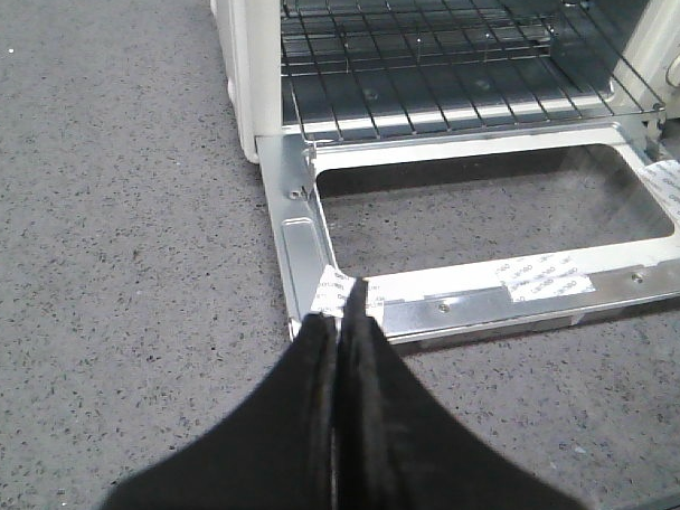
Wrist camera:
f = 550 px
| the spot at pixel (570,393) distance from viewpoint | 0.305 m |
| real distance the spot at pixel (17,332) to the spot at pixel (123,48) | 0.293 m |
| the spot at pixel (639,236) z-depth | 0.374 m |
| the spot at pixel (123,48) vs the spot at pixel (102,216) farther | the spot at pixel (123,48) |
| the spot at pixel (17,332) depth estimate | 0.307 m |
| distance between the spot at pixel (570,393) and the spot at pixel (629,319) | 0.071 m |
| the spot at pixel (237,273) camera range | 0.341 m |
